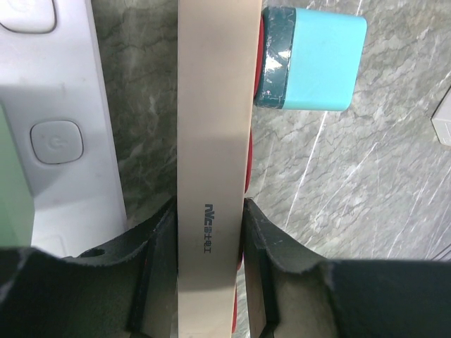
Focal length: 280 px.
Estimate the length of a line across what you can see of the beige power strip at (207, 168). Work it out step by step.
Physical size: about 2.7 cm
Edges: (177, 168), (245, 169)
Size in the image = sqrt((245 - 177)^2 + (169 - 168)^2) = 68 px
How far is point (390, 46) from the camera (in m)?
0.219
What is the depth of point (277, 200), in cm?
20.9
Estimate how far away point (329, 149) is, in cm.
22.2
